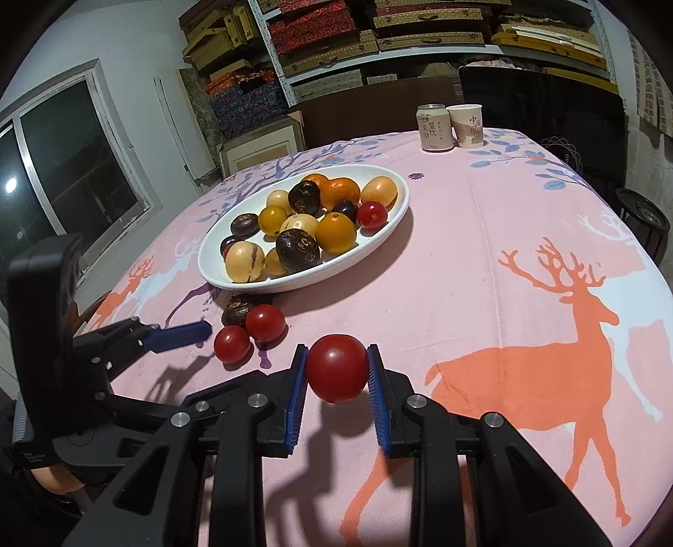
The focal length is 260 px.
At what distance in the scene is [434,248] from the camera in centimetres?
22.3

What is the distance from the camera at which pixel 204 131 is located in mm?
1347

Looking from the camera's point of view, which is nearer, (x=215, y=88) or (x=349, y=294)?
(x=349, y=294)

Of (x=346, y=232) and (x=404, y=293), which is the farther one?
(x=346, y=232)

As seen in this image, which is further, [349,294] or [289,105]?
[289,105]

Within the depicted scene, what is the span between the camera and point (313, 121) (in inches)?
47.49

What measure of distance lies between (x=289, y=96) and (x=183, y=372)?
1521 mm

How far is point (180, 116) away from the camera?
1150mm

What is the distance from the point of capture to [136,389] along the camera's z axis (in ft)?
0.642

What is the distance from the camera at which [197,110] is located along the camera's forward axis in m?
1.248

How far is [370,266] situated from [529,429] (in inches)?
7.18

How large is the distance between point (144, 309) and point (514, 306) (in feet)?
1.427

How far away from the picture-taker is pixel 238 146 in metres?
1.376

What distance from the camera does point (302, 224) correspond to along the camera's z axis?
24.6 centimetres

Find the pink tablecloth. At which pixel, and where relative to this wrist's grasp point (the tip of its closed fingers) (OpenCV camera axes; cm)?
(484, 269), offset (11.7, -5.1, 5.7)

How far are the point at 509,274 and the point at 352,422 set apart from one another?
159 mm

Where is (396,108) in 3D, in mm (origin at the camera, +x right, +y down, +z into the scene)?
(291, -892, 1045)

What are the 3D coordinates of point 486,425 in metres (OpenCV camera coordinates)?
(0.045, 0.042, 0.061)
